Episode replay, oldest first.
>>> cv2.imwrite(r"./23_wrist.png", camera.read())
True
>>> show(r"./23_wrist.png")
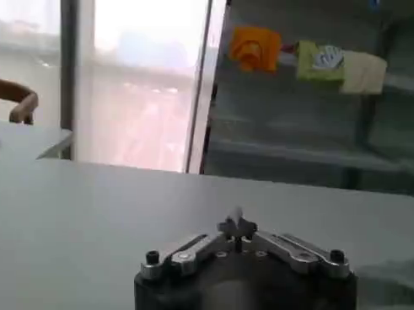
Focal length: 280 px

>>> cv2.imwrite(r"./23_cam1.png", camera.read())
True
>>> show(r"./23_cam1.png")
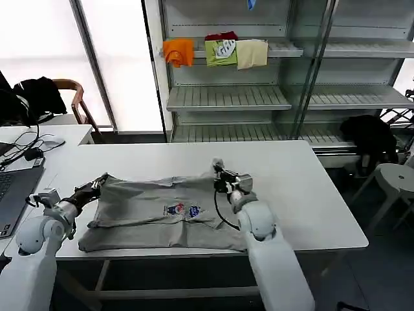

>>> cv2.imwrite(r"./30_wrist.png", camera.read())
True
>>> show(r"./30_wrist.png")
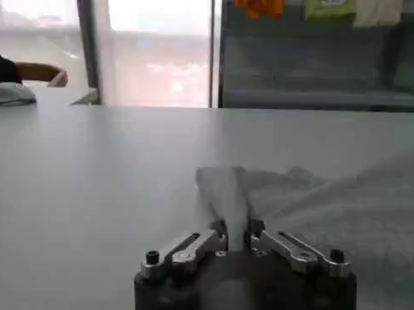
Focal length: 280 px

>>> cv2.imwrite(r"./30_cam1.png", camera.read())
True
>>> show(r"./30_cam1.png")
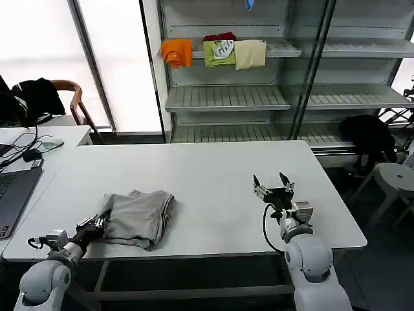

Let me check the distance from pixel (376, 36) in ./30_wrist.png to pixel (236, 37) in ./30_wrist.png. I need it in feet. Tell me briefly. My estimate is 2.4 feet.
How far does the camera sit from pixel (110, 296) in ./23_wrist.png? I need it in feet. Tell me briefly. Depth: 0.8 feet.
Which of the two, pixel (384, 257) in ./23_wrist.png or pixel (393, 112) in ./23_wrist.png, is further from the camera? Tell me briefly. Pixel (393, 112) in ./23_wrist.png, by depth.
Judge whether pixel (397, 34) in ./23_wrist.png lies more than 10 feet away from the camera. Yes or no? no
